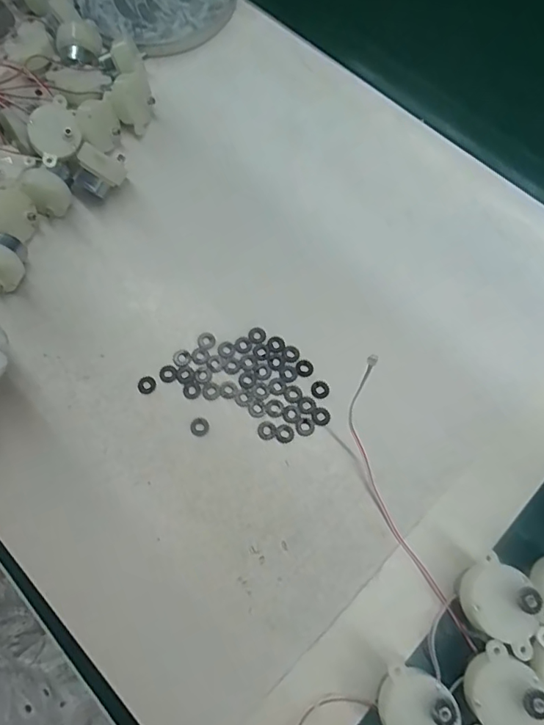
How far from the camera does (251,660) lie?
0.24 meters

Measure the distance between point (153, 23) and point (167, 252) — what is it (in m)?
0.20

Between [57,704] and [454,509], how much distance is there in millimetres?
243

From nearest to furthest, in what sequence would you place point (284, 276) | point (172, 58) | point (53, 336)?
1. point (53, 336)
2. point (284, 276)
3. point (172, 58)

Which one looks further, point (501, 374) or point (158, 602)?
point (501, 374)

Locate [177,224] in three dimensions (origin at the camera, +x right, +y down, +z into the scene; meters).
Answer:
(-0.065, -0.095, 0.315)

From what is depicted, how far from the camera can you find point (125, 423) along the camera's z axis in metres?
0.27

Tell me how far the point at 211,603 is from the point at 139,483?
0.234ft

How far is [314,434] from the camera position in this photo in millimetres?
276

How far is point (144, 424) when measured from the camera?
27.3cm

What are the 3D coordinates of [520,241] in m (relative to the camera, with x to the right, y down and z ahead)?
(0.160, -0.080, 0.321)

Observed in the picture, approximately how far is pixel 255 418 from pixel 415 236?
161 millimetres

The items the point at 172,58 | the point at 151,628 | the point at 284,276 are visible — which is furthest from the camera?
the point at 172,58

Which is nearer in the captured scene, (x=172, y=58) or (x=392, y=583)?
(x=392, y=583)

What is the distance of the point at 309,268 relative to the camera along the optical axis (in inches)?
12.39

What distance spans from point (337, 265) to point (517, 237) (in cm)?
11.8

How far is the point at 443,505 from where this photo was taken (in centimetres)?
27.1

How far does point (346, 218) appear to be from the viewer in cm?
32.4

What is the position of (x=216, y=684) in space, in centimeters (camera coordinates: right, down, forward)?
(-2.8, 15.4, 23.6)

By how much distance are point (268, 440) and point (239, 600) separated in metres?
0.08

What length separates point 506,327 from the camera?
304mm

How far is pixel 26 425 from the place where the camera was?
0.27 m

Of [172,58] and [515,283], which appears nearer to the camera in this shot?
[515,283]
